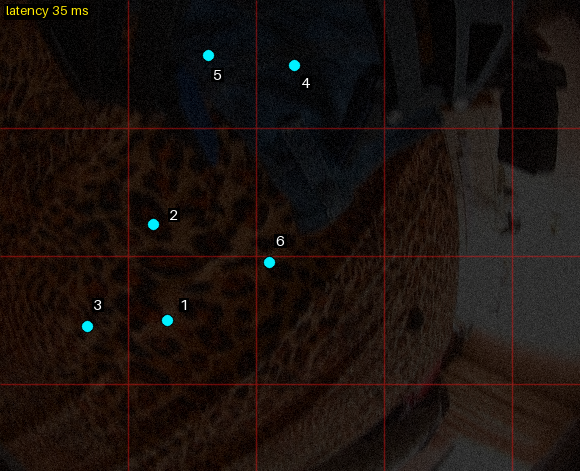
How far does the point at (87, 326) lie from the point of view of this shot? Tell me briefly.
Estimated at 104 mm.
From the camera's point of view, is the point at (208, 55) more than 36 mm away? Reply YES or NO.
YES
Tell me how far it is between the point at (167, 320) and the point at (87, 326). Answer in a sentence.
The distance is about 59 mm.
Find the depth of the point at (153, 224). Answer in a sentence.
That's 117 mm.
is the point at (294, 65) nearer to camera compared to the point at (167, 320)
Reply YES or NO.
YES
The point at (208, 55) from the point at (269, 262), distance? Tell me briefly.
Roughly 125 mm.
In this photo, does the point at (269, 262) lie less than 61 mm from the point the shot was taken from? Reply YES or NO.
NO
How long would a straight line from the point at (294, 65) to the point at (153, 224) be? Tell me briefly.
approx 115 mm
